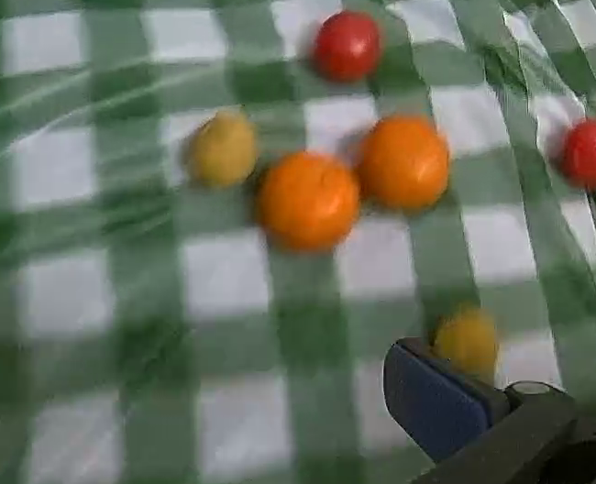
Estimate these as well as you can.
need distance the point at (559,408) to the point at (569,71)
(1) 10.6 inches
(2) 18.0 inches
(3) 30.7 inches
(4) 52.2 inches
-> (1) 10.6 inches
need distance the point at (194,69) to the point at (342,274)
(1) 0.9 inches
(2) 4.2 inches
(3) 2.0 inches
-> (2) 4.2 inches
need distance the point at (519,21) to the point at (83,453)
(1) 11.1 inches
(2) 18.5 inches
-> (1) 11.1 inches
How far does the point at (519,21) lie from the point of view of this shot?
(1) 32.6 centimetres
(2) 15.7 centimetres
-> (1) 32.6 centimetres
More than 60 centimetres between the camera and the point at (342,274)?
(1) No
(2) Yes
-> (1) No
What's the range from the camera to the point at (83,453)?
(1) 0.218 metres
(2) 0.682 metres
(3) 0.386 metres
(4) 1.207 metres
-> (1) 0.218 metres
